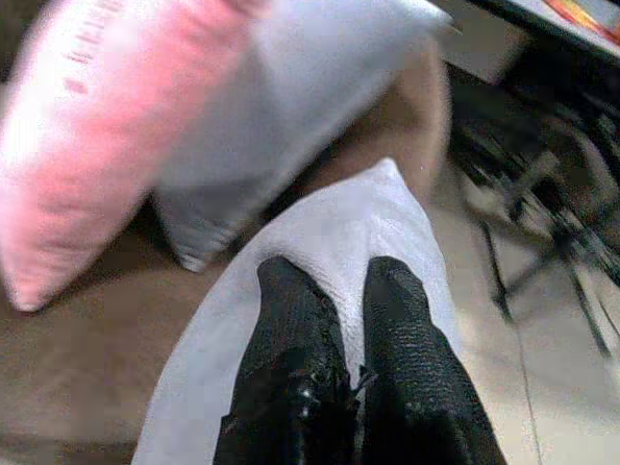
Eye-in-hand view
Depth to the point at x=246, y=361, please. No need to be exact. ~66 mm
Is the point at x=166, y=97 farther from the camera than the point at x=238, y=121, or is it the other way around? the point at x=238, y=121
Please tell me the depth of the point at x=79, y=226 as seen from the camera. No need to be exact. ~386 mm
How far into the scene is the point at x=348, y=69, counting from the camera? No need to be exact. ~419 mm
The point at x=140, y=398 is how far from the camera? No need to be exact. ~414 mm
Measure the point at x=246, y=361 to the point at x=379, y=35, straight line. No need to be exact. ~397 mm
